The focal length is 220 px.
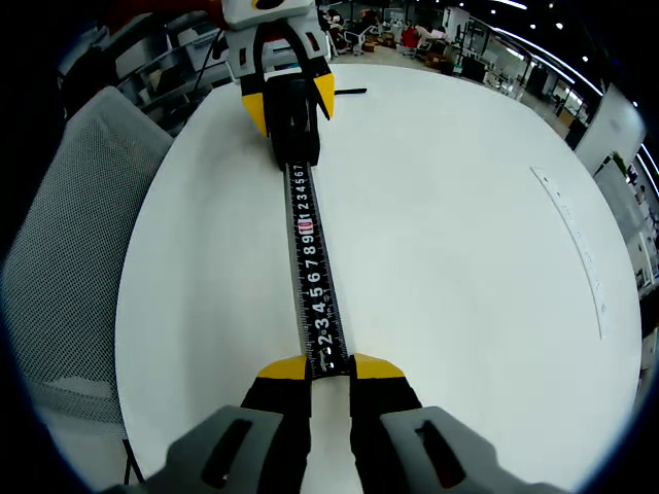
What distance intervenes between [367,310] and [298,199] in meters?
0.099

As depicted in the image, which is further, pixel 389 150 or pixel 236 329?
pixel 389 150

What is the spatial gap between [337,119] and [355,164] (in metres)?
0.097

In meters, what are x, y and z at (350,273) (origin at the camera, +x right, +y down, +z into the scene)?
(0.012, 0.013, 0.151)

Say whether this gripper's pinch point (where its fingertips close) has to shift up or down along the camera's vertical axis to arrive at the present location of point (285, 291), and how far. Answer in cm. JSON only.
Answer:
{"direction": "up", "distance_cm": 3.7}

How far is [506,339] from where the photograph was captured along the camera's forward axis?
0.123 m

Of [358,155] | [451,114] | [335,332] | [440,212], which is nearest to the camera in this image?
[335,332]

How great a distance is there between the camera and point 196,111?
1.020 ft

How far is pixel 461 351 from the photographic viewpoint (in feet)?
0.403

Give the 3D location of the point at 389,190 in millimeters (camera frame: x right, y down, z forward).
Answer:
(51, -58, 185)

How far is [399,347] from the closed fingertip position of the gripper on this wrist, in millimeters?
39

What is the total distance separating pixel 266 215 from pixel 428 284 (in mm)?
140

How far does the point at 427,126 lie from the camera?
245 mm

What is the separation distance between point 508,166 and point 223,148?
0.390 metres

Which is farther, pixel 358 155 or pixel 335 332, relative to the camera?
pixel 358 155

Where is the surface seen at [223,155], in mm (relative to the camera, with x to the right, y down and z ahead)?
(-131, -119, 219)

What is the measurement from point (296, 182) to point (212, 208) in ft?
0.278

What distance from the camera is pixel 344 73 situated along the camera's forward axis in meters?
0.355

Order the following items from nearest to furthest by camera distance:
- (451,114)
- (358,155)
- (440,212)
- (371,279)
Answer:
(371,279)
(440,212)
(358,155)
(451,114)

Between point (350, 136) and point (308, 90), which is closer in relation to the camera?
point (308, 90)

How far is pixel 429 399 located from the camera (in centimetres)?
10.9

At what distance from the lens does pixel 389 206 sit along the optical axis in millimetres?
177

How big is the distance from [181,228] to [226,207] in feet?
0.167

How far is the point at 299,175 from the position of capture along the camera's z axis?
0.180 m

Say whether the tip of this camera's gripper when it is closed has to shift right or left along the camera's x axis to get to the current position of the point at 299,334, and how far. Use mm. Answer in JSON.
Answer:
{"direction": "left", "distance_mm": 25}

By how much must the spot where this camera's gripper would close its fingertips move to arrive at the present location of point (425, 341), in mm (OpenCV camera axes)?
(58, -4, 3)

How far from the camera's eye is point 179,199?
0.191 m
